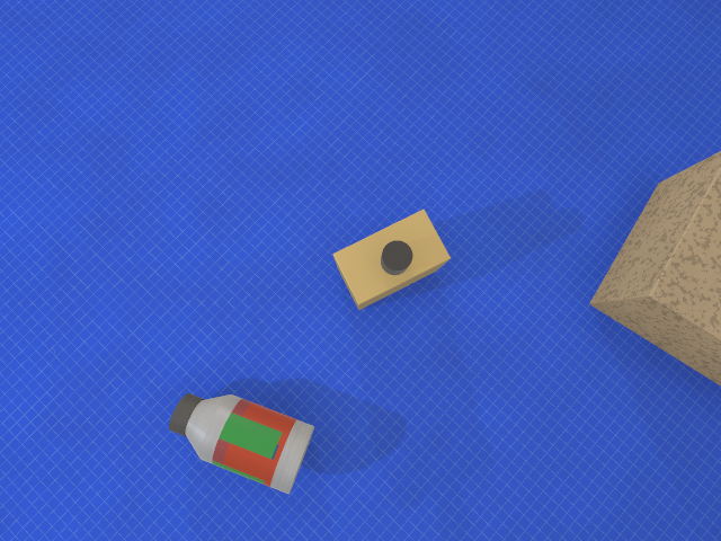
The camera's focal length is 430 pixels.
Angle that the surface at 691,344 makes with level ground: 90°
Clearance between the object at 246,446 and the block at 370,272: 3.9 inches
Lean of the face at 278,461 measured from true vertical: 89°
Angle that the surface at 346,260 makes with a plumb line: 90°
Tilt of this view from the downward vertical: 9°
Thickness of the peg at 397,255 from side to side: 0.8 inches
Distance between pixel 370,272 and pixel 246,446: 6.1 inches
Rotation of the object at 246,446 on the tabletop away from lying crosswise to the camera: 20°
